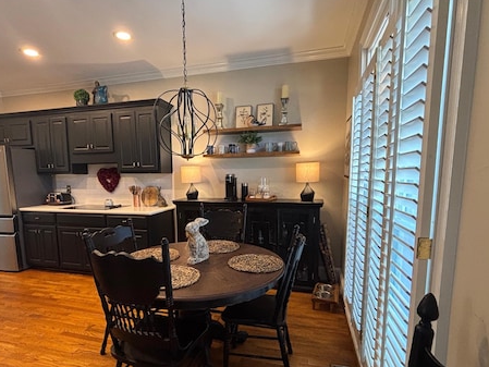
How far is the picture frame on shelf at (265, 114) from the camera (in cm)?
361.1
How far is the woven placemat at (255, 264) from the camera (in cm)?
188.2
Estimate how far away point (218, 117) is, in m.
3.738
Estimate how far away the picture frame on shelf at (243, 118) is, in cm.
369.1
